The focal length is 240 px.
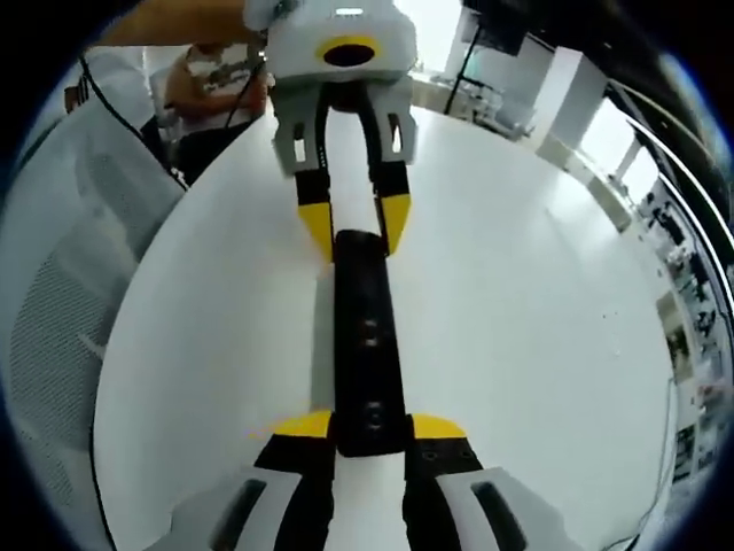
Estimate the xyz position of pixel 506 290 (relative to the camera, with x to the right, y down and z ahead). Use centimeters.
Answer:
(14.0, -0.4, 21.9)

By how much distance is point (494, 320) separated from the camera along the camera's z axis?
0.648 feet

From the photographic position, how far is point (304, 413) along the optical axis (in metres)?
0.137

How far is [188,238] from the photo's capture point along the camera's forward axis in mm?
189

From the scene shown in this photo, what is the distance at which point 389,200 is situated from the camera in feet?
0.501

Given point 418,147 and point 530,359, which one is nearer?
point 530,359

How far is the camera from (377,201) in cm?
15.8

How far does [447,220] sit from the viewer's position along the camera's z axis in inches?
10.16

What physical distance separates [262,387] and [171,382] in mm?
75

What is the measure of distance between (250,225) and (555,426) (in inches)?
13.73

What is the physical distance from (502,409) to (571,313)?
6.88 inches

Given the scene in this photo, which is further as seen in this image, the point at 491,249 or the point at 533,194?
the point at 533,194

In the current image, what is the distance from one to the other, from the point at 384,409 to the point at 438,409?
6.6 centimetres

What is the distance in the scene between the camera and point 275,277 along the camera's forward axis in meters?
0.184

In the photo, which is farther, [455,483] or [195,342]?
[195,342]

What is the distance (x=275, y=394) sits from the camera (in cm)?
13.9

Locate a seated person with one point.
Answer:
[212, 86]

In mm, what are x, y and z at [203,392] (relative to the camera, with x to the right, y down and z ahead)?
(-113, 66, 128)
